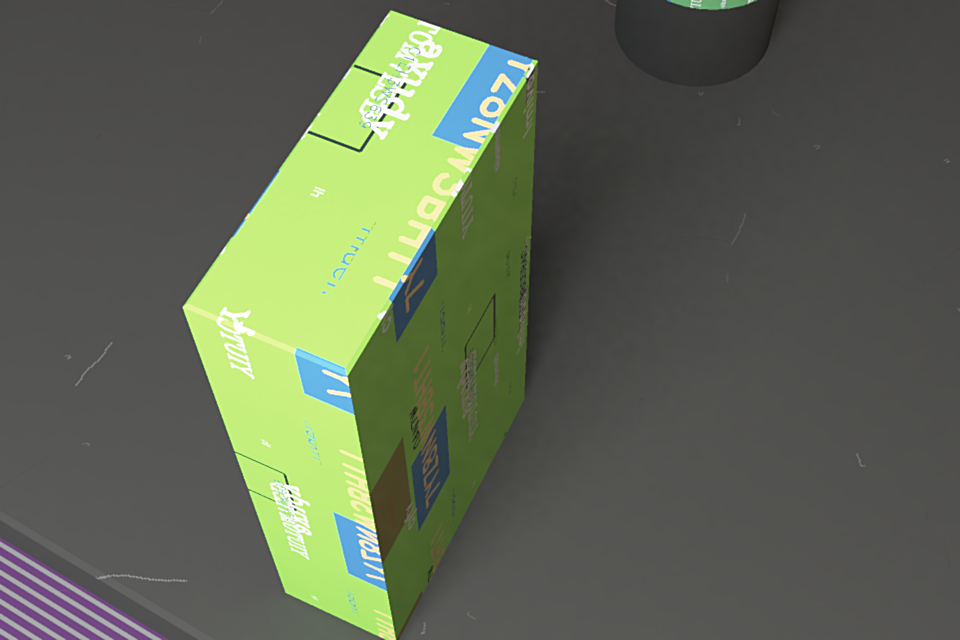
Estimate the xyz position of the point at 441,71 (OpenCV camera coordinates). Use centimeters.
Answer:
(-0.9, -5.5, 30.0)

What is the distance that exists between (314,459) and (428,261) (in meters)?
0.055

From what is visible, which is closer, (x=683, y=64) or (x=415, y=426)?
(x=415, y=426)

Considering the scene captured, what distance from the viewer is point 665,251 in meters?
0.467

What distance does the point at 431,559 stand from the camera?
0.394 metres

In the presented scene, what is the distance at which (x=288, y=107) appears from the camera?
503 mm

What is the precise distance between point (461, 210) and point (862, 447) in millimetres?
195

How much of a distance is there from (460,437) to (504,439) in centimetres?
6.0

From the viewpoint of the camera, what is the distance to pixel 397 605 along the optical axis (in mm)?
375

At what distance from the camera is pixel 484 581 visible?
0.404m

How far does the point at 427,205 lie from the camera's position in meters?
0.280

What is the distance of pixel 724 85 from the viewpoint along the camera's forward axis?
50.7cm

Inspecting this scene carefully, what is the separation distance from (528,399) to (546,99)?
0.418 ft

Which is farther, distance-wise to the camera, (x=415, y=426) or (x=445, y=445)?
(x=445, y=445)

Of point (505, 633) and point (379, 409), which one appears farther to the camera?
point (505, 633)

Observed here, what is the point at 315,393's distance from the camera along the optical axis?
0.273 meters

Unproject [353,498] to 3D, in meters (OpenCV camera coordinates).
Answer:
(-0.029, 0.041, 0.312)
